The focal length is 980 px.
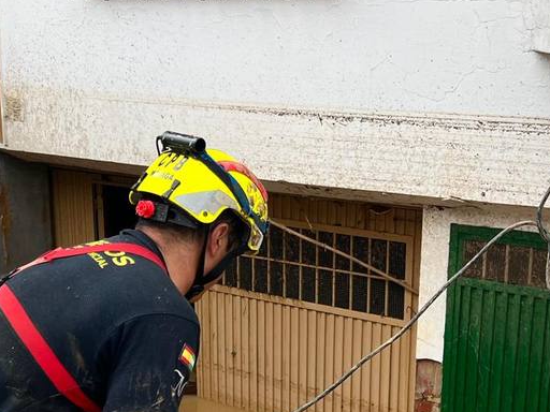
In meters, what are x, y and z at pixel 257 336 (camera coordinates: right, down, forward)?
(-0.14, 1.06, 7.90)

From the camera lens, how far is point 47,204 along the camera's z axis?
28.6 ft

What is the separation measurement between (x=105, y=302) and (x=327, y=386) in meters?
5.62

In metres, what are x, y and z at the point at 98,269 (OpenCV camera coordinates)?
(-0.41, 0.15, 2.25)

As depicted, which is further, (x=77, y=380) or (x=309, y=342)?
(x=309, y=342)

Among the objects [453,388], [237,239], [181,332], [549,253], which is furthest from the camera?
[453,388]

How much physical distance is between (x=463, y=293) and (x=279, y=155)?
1.56m

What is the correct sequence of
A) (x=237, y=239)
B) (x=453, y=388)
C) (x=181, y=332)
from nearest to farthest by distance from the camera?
(x=181, y=332), (x=237, y=239), (x=453, y=388)

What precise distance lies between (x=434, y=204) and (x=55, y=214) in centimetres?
378

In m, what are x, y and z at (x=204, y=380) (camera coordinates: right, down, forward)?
(-0.61, 1.50, 8.32)

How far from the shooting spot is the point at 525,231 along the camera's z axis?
6245mm

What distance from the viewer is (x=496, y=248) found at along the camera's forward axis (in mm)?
6438

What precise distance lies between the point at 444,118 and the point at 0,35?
12.7 ft

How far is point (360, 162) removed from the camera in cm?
645

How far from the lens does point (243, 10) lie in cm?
671

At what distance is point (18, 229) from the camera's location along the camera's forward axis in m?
8.47

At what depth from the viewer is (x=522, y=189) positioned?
5.92m

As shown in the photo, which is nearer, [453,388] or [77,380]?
[77,380]

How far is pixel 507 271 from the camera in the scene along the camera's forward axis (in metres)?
6.42

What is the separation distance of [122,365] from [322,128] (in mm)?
4566

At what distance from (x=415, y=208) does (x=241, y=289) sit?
176cm

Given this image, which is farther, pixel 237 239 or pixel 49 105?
pixel 49 105

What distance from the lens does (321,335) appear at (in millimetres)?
7536
